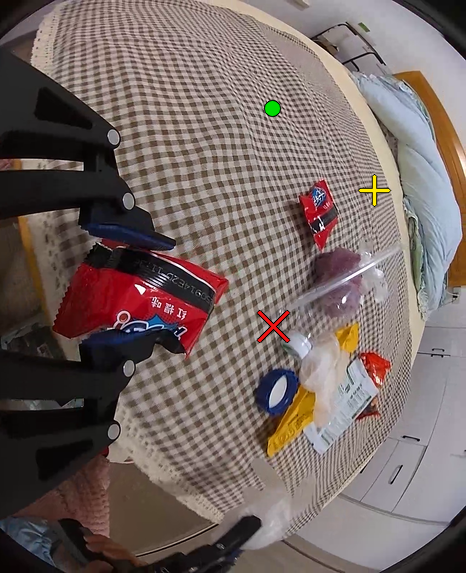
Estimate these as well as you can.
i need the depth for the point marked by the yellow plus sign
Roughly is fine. Looks like 43 centimeters.
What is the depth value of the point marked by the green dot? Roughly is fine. Somewhere near 24 centimeters.
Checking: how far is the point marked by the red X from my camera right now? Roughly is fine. Estimated at 22 centimeters.
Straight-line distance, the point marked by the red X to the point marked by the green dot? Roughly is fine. Roughly 30 centimeters.
